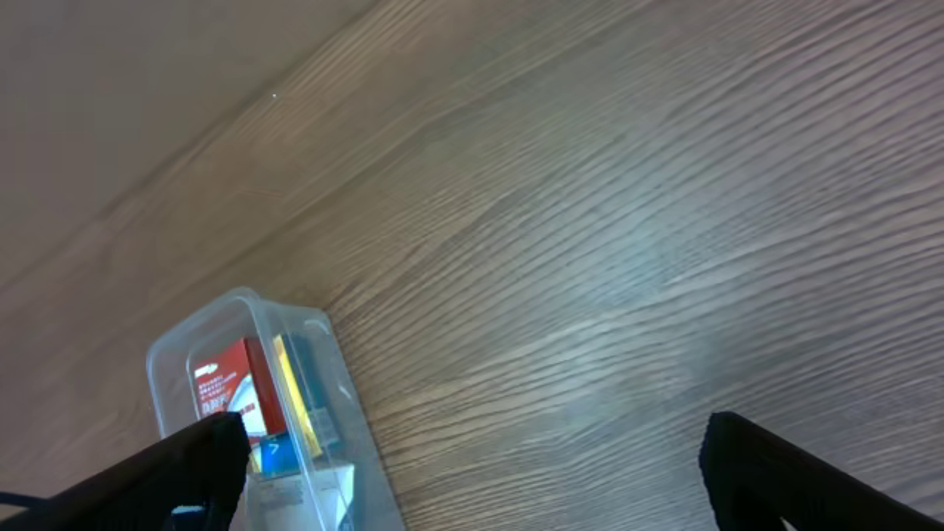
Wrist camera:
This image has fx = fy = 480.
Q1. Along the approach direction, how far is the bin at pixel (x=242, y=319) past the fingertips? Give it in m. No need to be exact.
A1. Around 0.27 m.

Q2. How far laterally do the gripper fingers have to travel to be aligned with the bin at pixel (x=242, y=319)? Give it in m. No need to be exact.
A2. 0.19 m left.

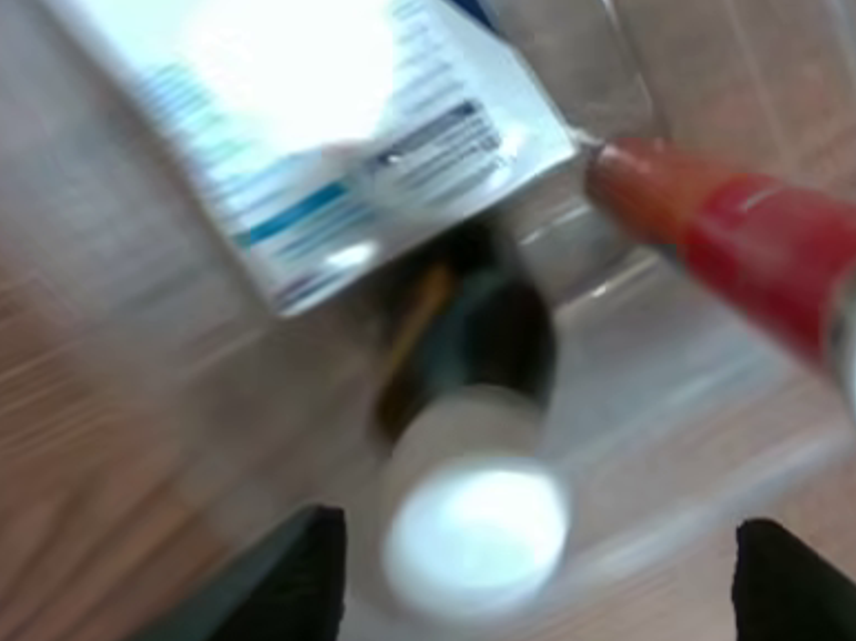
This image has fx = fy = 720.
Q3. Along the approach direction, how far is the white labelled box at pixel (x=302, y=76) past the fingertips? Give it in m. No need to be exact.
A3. Around 0.09 m.

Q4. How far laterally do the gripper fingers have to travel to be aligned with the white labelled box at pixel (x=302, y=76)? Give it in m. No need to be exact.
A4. 0.05 m left.

